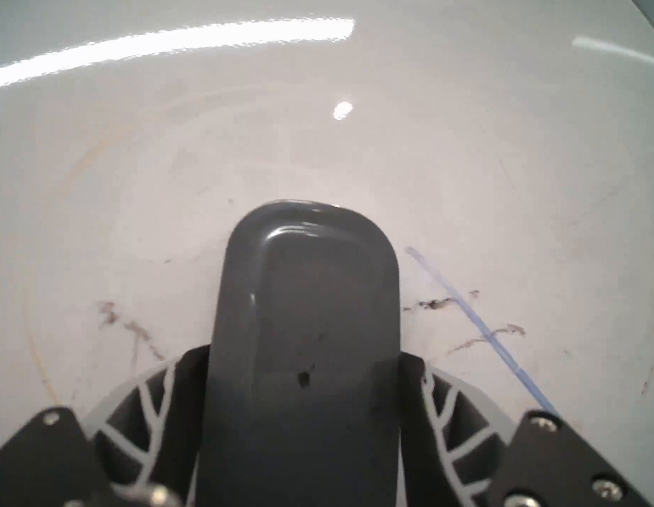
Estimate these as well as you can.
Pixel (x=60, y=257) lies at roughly 10.9 centimeters from the camera.
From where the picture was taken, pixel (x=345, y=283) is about 10.6 centimeters away.
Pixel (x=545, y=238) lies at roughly 17.3 centimeters from the camera.
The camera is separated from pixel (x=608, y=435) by 14.9 centimeters.
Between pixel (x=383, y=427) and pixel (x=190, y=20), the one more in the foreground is pixel (x=383, y=427).
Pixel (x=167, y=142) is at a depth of 13.4 centimeters.
